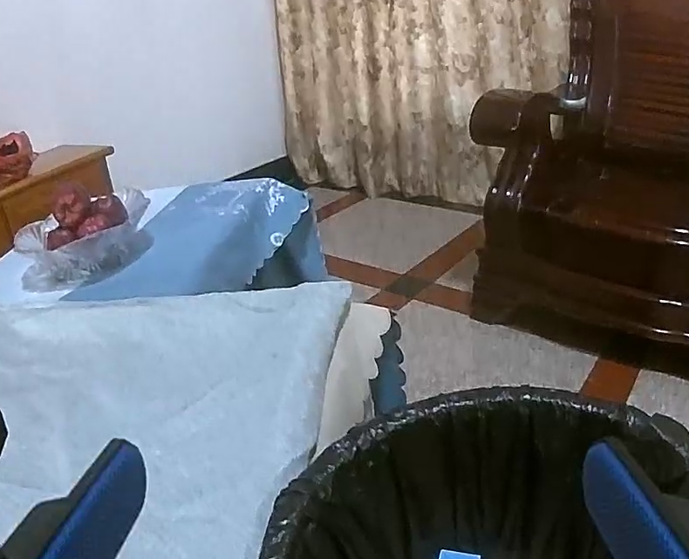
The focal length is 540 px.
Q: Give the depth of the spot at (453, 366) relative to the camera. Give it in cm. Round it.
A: 133 centimetres
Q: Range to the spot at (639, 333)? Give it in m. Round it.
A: 1.14 metres
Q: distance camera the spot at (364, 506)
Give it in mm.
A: 405 millimetres
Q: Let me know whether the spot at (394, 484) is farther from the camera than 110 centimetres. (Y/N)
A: N
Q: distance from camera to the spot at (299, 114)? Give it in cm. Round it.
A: 268 centimetres
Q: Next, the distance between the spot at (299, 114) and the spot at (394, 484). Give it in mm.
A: 2492 millimetres
